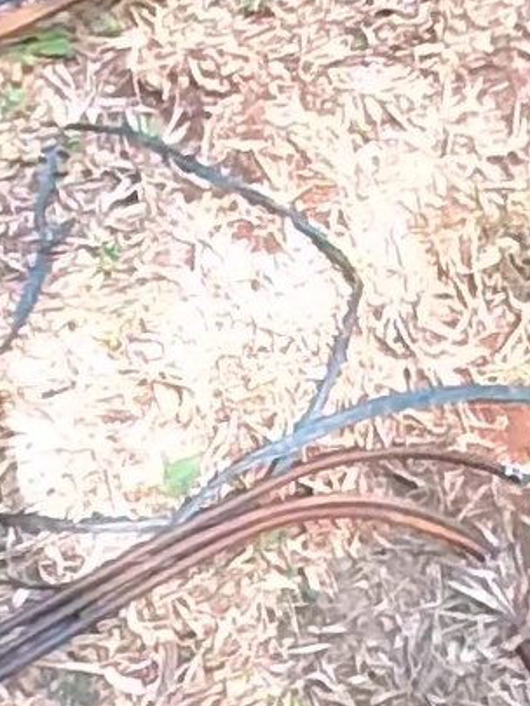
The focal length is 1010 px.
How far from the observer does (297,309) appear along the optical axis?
0.666 metres

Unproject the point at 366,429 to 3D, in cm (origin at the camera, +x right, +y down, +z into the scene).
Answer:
(6.6, 5.0, 65.6)

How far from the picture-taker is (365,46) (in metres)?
0.751

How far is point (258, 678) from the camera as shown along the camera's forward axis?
59.2 centimetres

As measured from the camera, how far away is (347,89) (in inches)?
29.00

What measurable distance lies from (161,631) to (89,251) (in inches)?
9.67

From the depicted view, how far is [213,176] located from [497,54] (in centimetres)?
23.3

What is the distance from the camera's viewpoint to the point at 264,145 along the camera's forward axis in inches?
28.21

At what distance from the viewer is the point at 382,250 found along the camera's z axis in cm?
68.9

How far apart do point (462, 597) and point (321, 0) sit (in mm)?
439

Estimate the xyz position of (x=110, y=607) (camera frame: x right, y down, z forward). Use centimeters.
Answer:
(-9.0, 14.9, 57.9)

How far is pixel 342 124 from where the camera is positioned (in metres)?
0.724

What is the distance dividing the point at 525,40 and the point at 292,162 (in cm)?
20.3

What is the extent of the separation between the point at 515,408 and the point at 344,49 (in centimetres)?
28.5

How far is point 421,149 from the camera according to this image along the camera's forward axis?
2.372 feet

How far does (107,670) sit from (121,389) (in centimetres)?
17.1

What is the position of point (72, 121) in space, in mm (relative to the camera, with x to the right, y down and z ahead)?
(-132, -158, 704)

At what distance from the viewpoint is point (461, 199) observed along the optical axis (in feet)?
2.335
